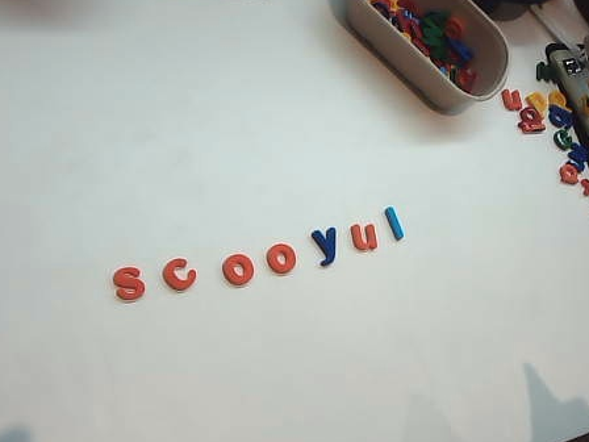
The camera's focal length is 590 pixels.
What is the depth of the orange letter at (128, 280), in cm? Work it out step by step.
Actual size ≈ 2.4 cm
Opposite edges: (128, 267), (128, 300)
Size in pixels = 300 − 267 = 33 px
Distance from the camera = focal length × actual size / size in pixels = 590 × 2.4 / 33 = 42.9 cm
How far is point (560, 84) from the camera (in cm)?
72.8
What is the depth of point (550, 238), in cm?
65.0
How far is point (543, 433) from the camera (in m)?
0.569
